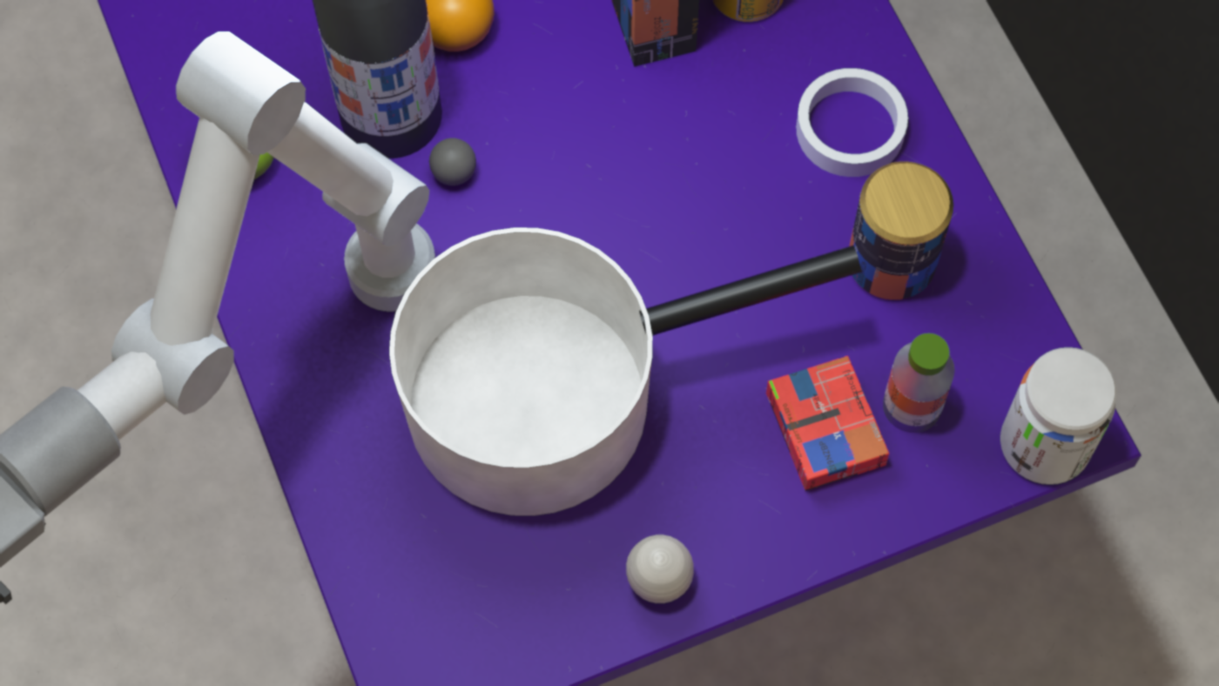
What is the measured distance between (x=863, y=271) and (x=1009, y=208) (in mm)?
789

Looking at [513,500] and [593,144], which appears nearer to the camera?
[513,500]

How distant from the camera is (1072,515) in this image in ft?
7.733

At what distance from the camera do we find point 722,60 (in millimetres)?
1891

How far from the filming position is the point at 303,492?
1.729 meters

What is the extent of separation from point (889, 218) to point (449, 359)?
0.373 metres

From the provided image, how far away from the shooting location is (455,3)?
6.044ft

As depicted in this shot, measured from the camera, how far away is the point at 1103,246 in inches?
98.06

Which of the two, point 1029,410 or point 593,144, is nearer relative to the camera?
point 1029,410

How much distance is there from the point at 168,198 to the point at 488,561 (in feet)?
3.206

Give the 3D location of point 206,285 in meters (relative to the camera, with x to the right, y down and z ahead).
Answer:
(-0.267, -0.038, 1.440)

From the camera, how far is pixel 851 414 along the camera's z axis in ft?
5.659

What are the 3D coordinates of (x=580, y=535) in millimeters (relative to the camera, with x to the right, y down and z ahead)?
(-23, 152, 1713)

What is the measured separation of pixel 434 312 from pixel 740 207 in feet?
0.923

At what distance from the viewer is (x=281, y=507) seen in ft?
7.758

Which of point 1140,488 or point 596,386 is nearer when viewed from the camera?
point 596,386

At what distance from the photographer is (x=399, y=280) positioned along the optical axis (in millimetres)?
1766

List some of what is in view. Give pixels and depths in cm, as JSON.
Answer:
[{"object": "ball", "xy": [452, 161], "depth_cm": 180.8}, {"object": "pot", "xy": [545, 362], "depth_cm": 177.0}]
